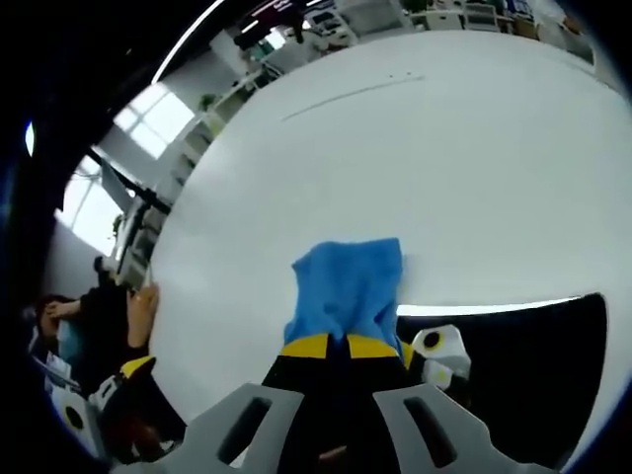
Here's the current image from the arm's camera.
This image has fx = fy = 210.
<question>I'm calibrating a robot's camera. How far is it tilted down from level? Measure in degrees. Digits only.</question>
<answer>48</answer>
